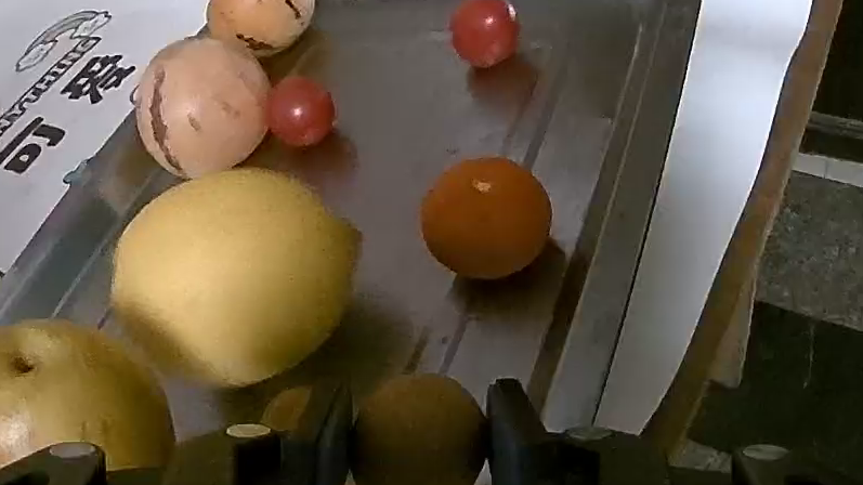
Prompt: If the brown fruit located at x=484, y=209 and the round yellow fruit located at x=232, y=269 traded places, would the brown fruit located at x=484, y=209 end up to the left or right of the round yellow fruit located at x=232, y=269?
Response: Left.

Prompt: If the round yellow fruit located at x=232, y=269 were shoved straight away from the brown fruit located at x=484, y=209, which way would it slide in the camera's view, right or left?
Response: Left.

